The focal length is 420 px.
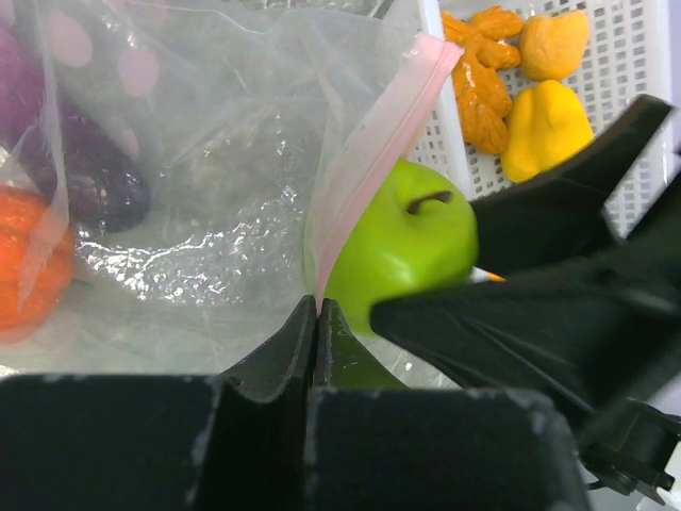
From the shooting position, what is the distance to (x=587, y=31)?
367mm

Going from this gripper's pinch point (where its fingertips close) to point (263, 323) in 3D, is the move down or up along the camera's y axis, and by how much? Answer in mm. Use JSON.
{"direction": "down", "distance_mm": 38}

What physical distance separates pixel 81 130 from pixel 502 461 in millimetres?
340

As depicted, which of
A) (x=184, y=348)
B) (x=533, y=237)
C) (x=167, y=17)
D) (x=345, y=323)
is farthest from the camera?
(x=184, y=348)

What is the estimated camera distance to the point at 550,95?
0.370 metres

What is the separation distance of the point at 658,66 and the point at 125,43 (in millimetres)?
439

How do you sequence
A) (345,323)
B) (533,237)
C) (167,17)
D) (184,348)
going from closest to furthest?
(345,323)
(533,237)
(167,17)
(184,348)

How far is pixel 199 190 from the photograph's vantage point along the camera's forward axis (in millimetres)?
328

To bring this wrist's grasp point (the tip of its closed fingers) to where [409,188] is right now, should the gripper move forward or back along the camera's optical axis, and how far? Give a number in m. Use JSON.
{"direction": "forward", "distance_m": 0.027}

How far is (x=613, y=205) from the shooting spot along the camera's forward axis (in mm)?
433

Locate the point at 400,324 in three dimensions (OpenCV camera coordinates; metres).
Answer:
(0.023, 0.024, 0.155)

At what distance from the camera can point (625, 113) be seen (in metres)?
0.177

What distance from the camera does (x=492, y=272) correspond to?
0.218 meters

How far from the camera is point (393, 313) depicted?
15.5cm

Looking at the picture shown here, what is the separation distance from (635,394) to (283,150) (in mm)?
287

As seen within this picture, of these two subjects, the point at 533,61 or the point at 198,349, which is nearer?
the point at 198,349

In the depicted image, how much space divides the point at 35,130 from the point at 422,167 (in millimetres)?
257

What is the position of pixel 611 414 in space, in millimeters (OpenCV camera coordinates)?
(80, 46, 121)

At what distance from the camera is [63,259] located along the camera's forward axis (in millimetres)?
275

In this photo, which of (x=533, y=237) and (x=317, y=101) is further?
(x=317, y=101)

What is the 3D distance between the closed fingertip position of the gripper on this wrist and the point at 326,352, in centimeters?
5.6

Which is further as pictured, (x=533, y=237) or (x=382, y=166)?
(x=533, y=237)

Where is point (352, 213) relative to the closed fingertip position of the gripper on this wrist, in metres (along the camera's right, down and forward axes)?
(0.011, -0.035, 0.012)

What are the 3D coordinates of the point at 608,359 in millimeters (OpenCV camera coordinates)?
(81, 30, 124)

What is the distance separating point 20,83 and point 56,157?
4.7 cm

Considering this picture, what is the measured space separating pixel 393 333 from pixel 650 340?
0.260ft

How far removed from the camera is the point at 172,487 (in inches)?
1.14
